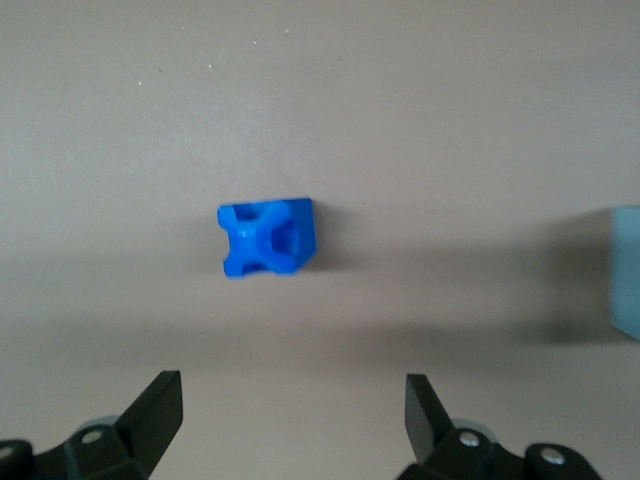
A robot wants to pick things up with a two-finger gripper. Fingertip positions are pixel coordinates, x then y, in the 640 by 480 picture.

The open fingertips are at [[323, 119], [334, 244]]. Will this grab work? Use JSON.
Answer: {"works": false, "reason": "misses"}

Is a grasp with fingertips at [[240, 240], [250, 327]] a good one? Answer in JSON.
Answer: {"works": false, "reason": "finger_hits_object"}

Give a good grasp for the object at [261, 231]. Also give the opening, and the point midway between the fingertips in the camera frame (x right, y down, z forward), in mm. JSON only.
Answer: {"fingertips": [[258, 189], [271, 280]], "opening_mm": 60, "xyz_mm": [-39, -3, 252]}

